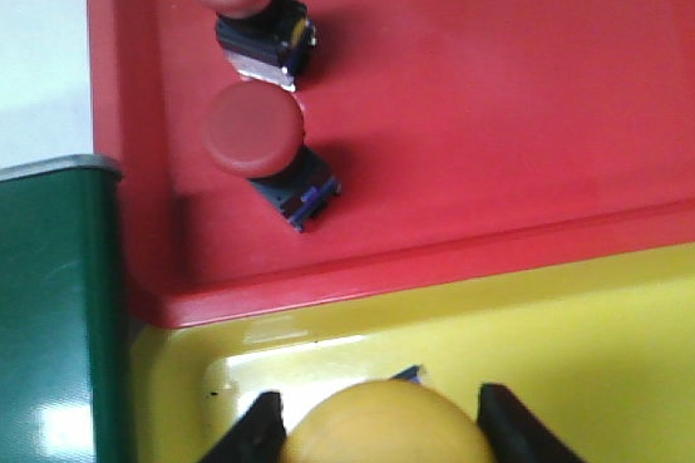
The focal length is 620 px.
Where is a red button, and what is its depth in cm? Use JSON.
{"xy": [252, 132], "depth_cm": 23.0}
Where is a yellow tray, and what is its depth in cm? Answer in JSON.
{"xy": [646, 354], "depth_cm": 27.1}
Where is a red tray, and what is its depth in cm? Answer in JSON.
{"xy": [506, 126], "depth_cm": 29.7}
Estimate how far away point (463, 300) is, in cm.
27.0
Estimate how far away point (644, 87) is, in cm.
29.5
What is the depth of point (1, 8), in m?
0.338
